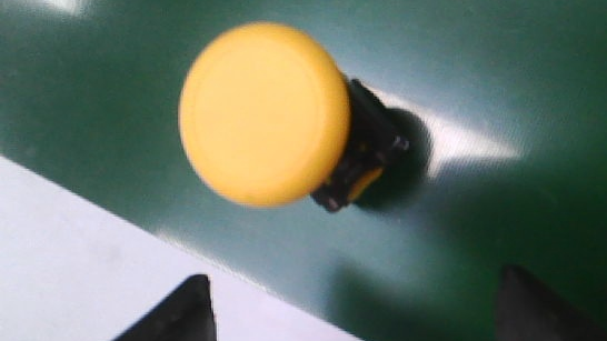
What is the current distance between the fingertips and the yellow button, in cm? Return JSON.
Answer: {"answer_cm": 4.8}
